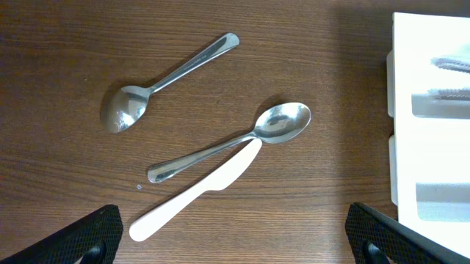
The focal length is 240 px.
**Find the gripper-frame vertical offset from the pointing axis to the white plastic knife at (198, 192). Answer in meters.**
The up/down move of the end effector in its own frame that lines it up with the white plastic knife at (198, 192) is 0.106 m down.

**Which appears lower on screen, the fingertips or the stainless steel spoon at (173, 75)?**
The fingertips are lower in the photo.

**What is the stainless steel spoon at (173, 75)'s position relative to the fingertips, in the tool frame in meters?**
Shift 0.073 m left, 0.009 m up and 0.210 m forward.

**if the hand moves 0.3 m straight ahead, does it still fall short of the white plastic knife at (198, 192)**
No.

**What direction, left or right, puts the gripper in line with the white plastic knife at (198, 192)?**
The answer is left.

